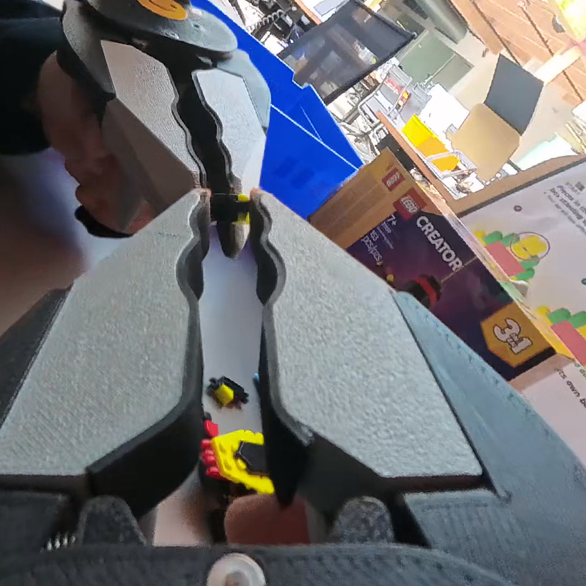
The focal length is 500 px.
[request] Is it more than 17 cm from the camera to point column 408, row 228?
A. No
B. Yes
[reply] B
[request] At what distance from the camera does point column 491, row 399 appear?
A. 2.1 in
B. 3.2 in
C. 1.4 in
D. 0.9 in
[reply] B
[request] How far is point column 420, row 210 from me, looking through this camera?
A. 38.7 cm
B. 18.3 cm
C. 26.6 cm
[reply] A
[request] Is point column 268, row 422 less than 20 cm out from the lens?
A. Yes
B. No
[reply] A
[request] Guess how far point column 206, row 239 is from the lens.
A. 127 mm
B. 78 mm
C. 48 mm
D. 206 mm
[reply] A
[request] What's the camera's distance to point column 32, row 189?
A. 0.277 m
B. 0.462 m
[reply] A
